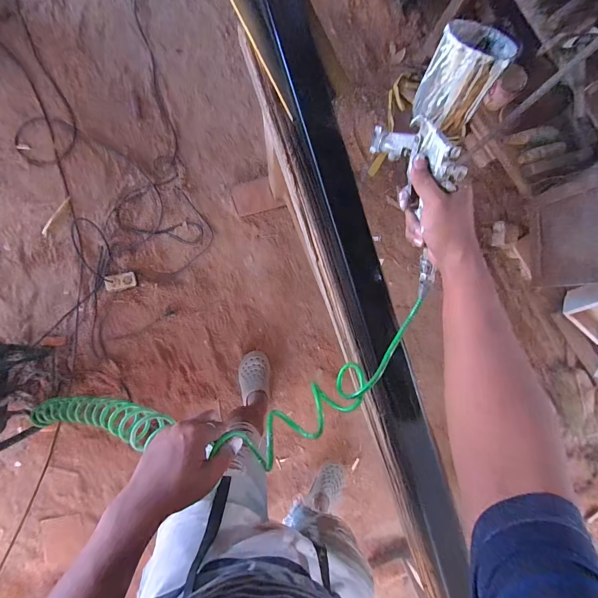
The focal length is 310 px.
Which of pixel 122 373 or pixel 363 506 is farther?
pixel 363 506

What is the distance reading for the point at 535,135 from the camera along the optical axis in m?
1.215

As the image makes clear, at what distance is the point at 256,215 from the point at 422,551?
1161 mm

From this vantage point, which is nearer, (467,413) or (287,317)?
(467,413)

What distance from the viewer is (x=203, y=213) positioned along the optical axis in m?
1.259

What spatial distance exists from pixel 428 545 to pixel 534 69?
1444mm

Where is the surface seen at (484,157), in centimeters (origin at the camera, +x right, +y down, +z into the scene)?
(81.7, -62.0, 135.4)

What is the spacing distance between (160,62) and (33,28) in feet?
1.523

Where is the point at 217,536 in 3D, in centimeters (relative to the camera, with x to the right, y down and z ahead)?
(-12.9, 37.5, 48.7)

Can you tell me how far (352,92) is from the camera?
4.302 feet

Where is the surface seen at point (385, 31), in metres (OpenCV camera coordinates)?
(0.362, -1.119, 1.291)

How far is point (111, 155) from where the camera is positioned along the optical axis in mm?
1209

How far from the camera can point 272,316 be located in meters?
1.320

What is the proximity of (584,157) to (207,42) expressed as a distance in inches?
61.71

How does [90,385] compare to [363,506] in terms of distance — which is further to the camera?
[363,506]

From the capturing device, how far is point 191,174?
1.255 meters

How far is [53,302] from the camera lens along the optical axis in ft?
3.912

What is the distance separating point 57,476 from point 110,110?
144.5cm

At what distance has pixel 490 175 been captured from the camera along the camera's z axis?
1.358 metres

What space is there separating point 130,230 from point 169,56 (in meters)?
0.725

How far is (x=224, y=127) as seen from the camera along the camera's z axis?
4.175 ft
